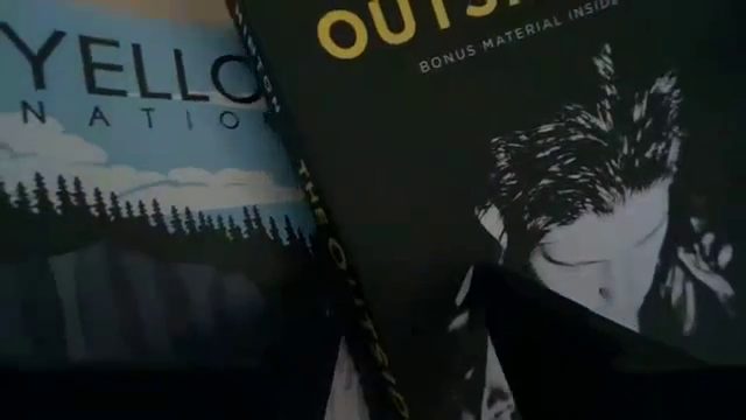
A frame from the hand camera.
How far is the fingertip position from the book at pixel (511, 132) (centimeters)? 5.0
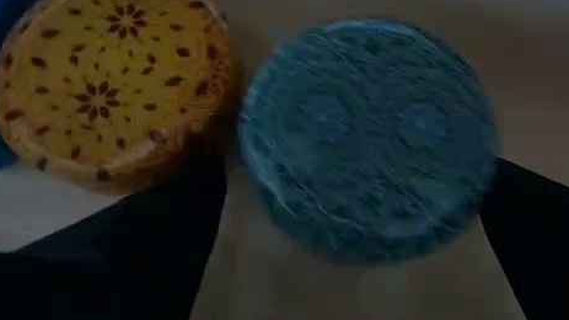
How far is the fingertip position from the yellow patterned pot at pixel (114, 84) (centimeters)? 6.5
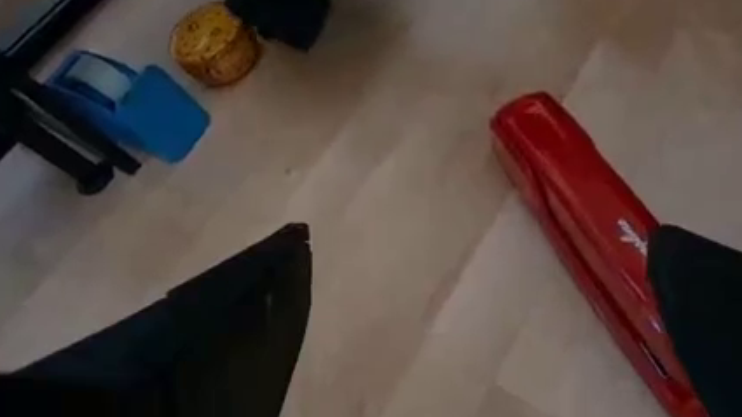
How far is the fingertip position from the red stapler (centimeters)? 17.3
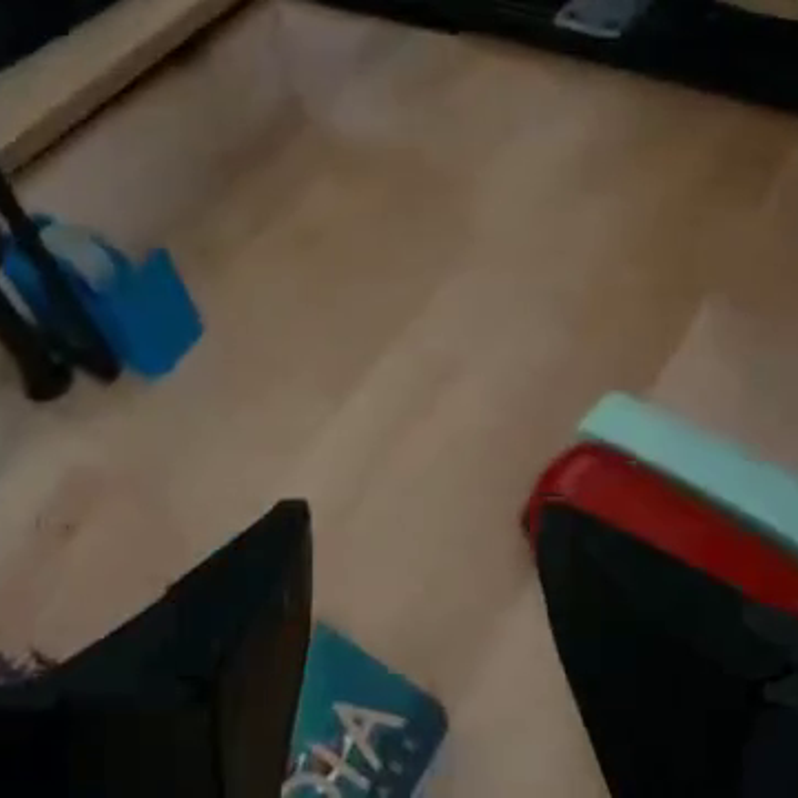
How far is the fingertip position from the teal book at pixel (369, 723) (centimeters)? 20.5
